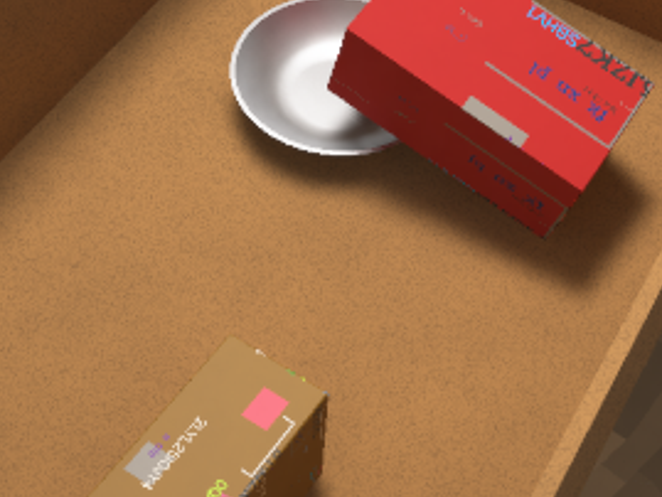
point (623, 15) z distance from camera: 0.948 m
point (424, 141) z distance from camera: 0.838 m
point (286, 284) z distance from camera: 0.823 m
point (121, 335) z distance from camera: 0.799 m
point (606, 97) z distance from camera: 0.805 m
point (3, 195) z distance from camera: 0.851 m
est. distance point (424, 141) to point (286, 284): 0.117 m
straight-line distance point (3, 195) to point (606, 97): 0.358 m
